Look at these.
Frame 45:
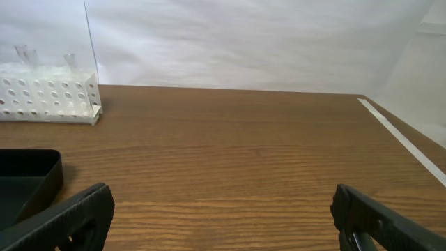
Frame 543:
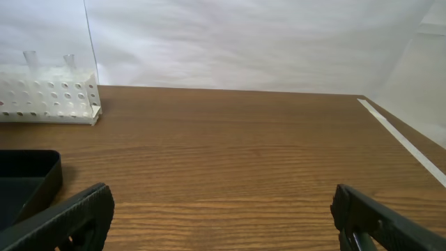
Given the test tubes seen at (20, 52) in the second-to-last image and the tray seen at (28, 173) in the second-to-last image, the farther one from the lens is the test tubes.
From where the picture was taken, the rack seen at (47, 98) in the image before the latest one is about 40.4cm away.
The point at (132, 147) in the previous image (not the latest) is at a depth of 39.3cm.
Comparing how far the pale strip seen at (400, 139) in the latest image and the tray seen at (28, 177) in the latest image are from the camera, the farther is the pale strip.
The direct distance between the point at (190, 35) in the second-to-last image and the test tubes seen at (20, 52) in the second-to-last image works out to 33.7cm.
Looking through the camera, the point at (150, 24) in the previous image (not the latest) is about 52.4cm away.
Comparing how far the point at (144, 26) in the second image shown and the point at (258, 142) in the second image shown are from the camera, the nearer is the point at (258, 142) in the second image shown.
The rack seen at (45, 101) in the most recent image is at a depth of 40.7cm.
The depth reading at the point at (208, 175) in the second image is 35.5cm.
